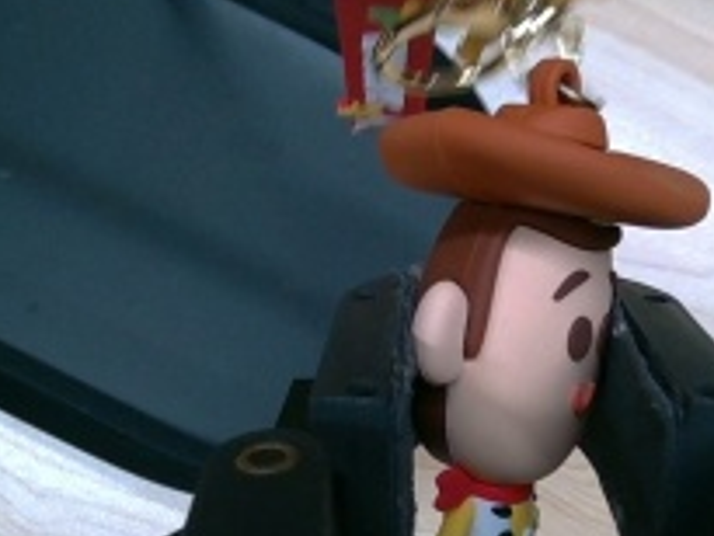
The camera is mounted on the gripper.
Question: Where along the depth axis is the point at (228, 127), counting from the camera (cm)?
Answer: 25.5 centimeters.

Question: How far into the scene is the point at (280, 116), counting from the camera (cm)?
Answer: 25.4 centimeters.

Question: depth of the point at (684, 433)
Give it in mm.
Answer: 71 millimeters.

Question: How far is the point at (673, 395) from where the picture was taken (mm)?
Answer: 74 millimeters.

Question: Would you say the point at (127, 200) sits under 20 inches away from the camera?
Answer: Yes.

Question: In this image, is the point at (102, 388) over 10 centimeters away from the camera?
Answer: Yes.

